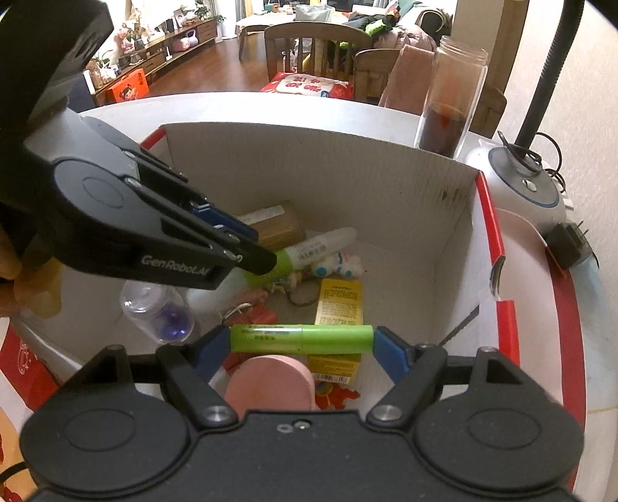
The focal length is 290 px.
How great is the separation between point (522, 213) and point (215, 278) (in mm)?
354

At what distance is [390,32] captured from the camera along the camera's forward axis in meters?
1.17

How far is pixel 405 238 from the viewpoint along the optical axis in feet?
0.83

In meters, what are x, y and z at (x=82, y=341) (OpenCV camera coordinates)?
(-0.179, 0.062, 0.176)

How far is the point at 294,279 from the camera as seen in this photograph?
0.22 m

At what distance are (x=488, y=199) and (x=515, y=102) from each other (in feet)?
2.57

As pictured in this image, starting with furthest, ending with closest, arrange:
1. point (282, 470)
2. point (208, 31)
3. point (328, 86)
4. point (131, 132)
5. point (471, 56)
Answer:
point (208, 31) > point (328, 86) > point (131, 132) > point (471, 56) > point (282, 470)

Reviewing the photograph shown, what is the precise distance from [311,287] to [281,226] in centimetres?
5.5

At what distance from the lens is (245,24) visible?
2322mm

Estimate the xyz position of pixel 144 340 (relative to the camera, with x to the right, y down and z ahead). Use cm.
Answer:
(-13.5, 6.5, 21.3)

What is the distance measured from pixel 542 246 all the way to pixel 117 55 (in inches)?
139.18

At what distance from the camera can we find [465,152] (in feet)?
1.19

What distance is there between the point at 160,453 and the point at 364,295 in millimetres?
214

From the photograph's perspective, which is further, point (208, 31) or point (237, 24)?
point (208, 31)

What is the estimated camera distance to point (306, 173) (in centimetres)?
23.3

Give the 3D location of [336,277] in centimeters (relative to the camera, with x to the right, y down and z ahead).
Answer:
(2.6, 1.1, 23.3)

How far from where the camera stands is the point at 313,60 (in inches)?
55.13

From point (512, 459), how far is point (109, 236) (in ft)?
0.38

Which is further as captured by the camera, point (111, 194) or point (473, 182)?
point (473, 182)

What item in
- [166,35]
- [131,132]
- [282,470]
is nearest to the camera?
[282,470]

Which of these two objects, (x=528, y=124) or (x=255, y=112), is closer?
(x=528, y=124)

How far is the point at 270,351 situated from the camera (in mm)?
140

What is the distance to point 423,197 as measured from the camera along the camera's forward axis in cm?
21.6
